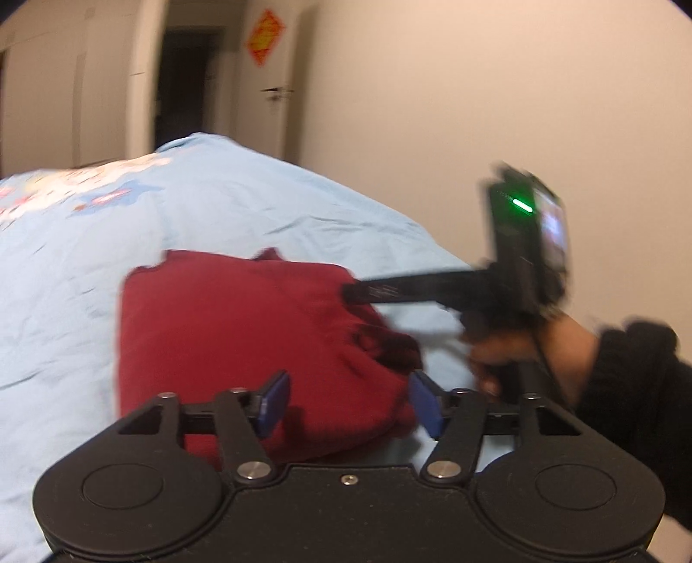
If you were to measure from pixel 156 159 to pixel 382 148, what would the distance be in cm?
126.7

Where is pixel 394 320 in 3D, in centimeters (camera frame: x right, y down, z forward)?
(4.4, 2.6, 33.0)

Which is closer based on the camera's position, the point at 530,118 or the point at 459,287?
the point at 459,287

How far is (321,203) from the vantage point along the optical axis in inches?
24.04

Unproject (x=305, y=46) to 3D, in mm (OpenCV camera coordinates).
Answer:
(-386, -2050, 2066)

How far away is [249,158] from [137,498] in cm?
98.4

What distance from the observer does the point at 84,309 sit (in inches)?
10.82

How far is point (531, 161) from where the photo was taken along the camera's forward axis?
1.115 metres

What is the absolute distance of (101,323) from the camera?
26.7 centimetres

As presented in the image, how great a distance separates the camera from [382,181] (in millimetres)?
1858

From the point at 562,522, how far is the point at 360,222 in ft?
1.748

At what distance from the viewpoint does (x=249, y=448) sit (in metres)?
0.067

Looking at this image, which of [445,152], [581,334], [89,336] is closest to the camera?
[581,334]

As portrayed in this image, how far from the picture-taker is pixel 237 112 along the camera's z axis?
2.404 m

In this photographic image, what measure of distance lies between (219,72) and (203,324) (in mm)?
4229

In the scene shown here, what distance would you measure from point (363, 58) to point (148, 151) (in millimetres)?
1908

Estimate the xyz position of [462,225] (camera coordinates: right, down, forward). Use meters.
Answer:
(0.547, -0.343, 1.510)

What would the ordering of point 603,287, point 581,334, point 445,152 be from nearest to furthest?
point 581,334
point 603,287
point 445,152

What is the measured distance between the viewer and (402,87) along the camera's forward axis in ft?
5.021

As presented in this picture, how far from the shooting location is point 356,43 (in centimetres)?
167.1

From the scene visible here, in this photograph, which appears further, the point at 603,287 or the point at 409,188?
the point at 409,188

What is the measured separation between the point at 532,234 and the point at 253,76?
2731 millimetres

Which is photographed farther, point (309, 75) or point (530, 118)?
point (309, 75)
